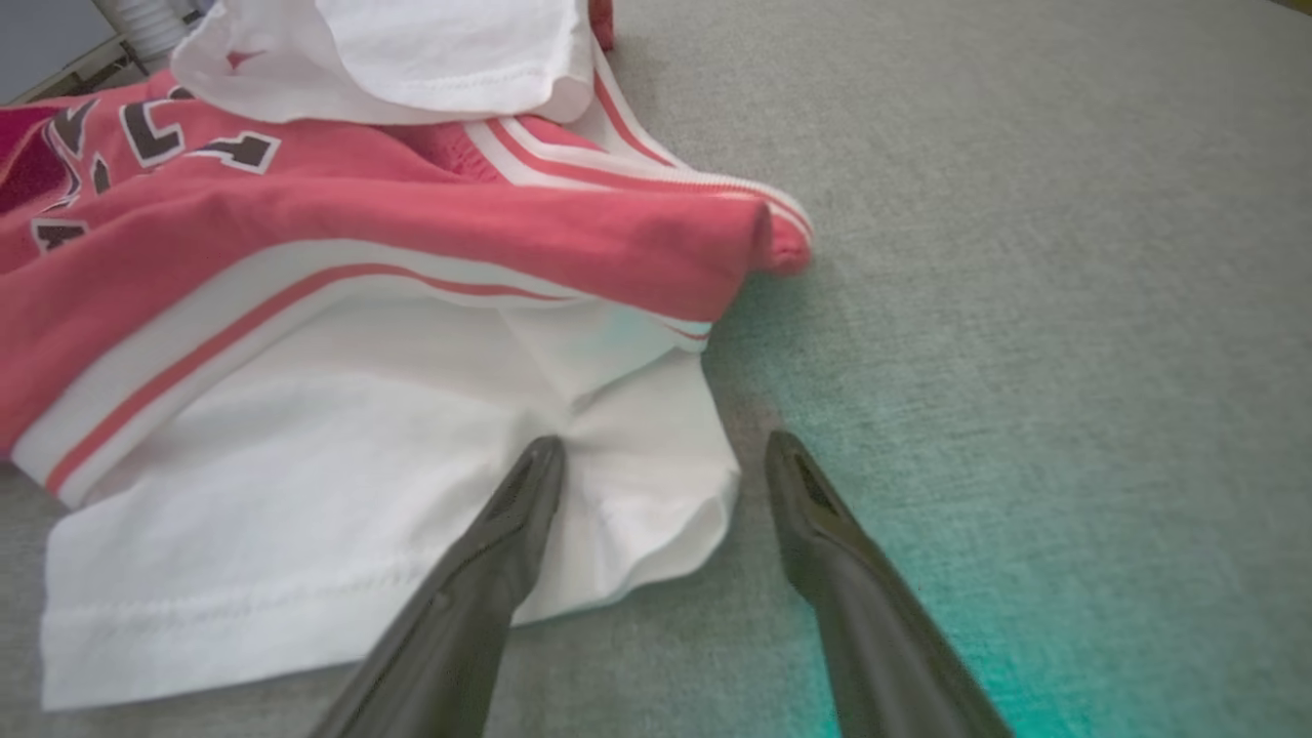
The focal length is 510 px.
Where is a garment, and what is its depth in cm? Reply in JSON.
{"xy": [289, 59], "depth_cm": 13.7}
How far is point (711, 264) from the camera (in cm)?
8.7
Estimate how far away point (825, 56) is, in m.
0.179
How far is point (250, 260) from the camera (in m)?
0.105
